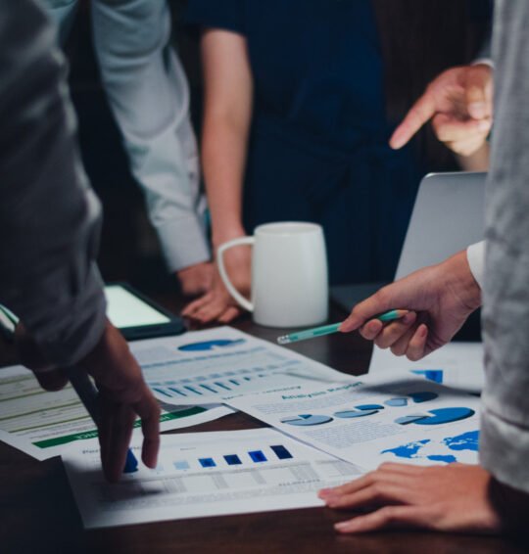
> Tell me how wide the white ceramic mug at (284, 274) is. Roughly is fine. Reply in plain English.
A grasp on the white ceramic mug at (284, 274) requires a jaw opening of about 0.1 m.
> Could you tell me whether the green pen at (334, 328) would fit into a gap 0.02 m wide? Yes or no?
Yes
